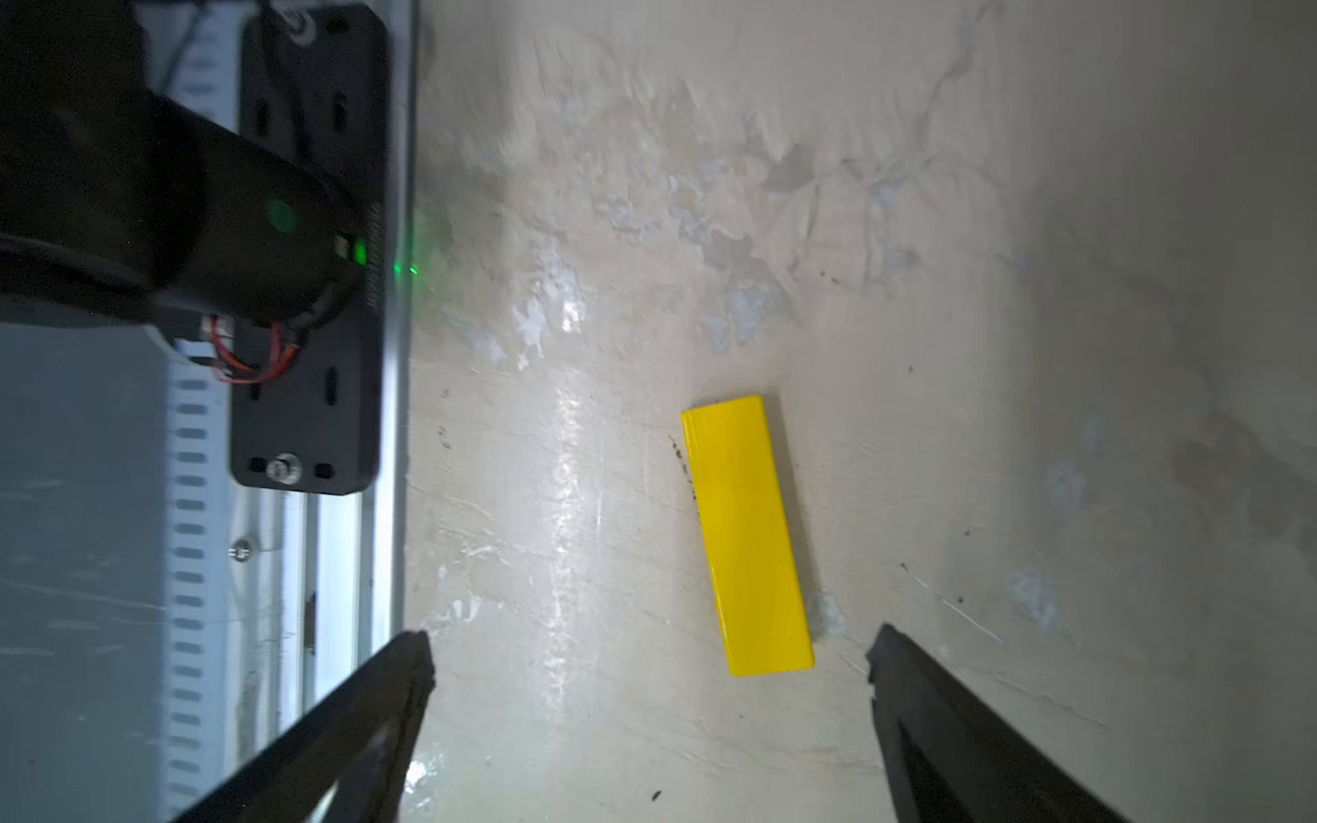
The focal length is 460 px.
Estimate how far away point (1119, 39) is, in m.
0.154
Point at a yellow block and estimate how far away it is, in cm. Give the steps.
Pixel: (729, 447)
Edge pixels: (706, 547), (787, 530)
Size in pixels = √((787 - 706)² + (547 - 530)²) = 83 px
Real size ≈ 2.9 cm
Distance = focal length · real size / size in pixels = 460 · 2.9 / 83 = 16.1 cm
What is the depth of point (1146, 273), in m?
0.153
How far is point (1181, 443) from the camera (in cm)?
15.1
